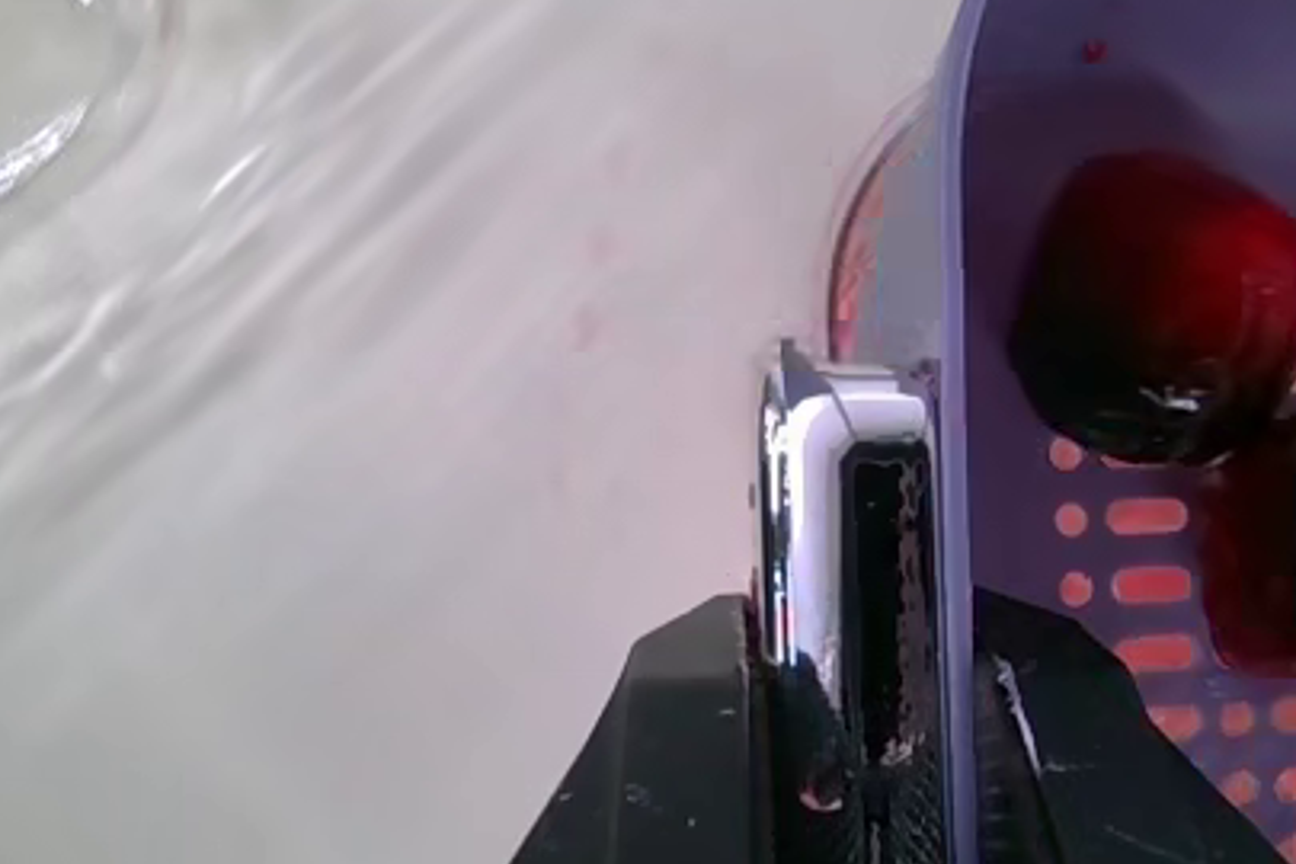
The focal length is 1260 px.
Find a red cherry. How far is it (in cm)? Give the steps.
Position in the image: (1166, 318)
Endpoints: (1113, 453), (1218, 174)
Apparent size = sqrt((1218 - 1113)^2 + (453 - 174)^2) = 298 px
Real size: about 2.8 cm
Distance = focal length * real size / apparent size = 1260 * 2.8 / 298 = 11.8 cm
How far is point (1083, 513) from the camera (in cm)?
13.1
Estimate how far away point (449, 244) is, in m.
0.223
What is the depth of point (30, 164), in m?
0.219
